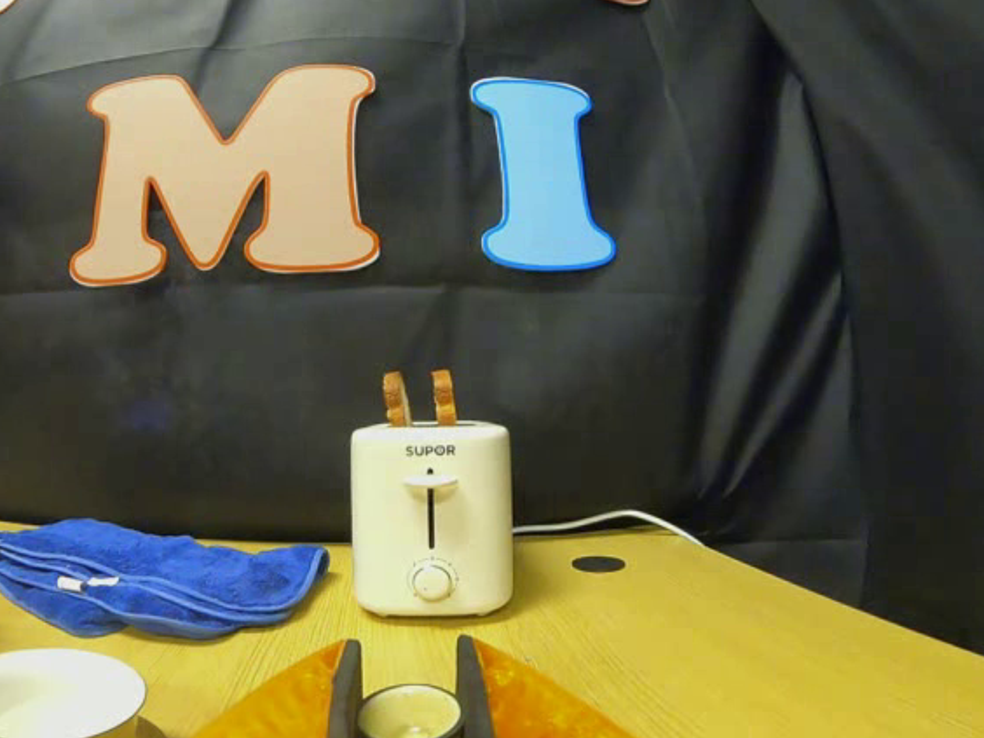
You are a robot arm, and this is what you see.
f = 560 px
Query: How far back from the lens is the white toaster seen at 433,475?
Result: 43.4 centimeters
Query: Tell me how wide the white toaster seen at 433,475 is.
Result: 13.1 centimeters
